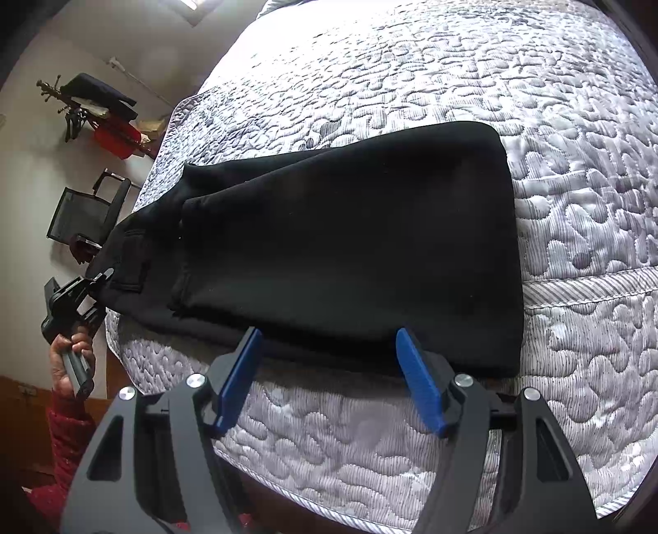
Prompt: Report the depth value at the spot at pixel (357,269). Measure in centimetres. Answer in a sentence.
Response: From the lens, the spot at pixel (357,269) is about 14.4 cm away.

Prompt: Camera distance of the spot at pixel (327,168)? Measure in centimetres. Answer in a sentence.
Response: The camera is separated from the spot at pixel (327,168) by 15.4 cm.

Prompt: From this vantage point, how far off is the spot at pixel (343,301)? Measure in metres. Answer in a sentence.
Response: Looking through the camera, the spot at pixel (343,301) is about 0.141 m away.

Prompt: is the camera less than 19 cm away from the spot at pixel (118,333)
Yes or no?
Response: No.

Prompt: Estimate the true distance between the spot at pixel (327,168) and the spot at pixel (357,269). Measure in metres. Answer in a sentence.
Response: In the real scene, the spot at pixel (327,168) and the spot at pixel (357,269) are separated by 0.068 m, point to point.

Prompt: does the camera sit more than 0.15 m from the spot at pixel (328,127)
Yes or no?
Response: Yes.

